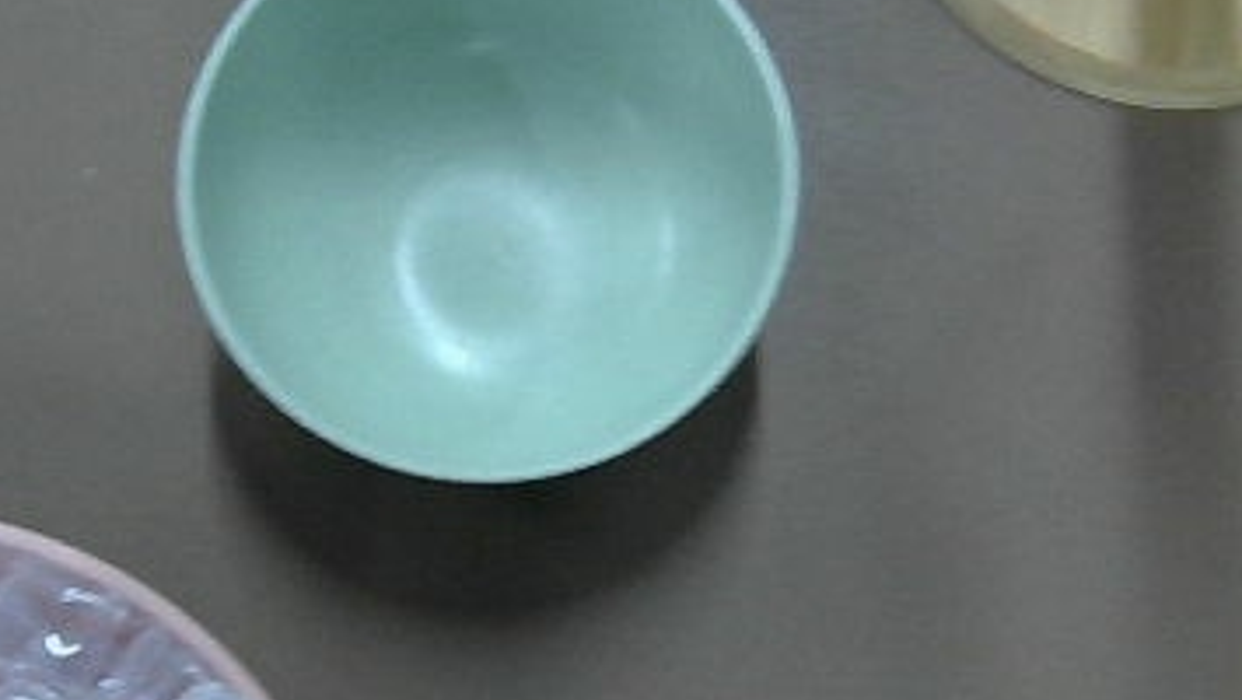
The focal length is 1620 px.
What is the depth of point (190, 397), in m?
0.406
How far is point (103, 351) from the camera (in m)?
0.409
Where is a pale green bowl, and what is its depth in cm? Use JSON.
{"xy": [488, 138], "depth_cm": 40.4}
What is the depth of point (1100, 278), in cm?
39.9
